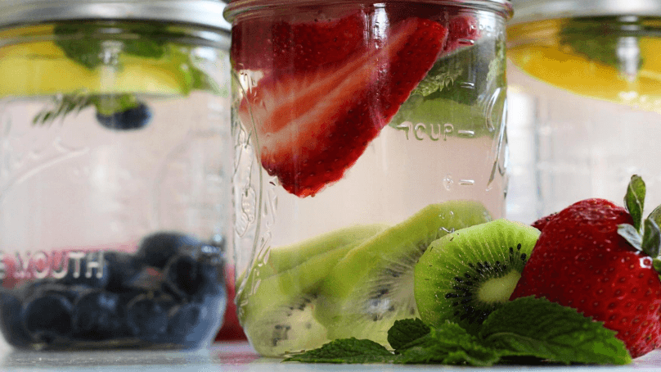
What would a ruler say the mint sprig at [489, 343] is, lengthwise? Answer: 0.090 metres
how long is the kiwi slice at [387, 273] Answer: 0.057 metres
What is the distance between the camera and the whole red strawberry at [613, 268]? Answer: 0.351 metres
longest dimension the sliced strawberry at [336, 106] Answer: 0.067 metres
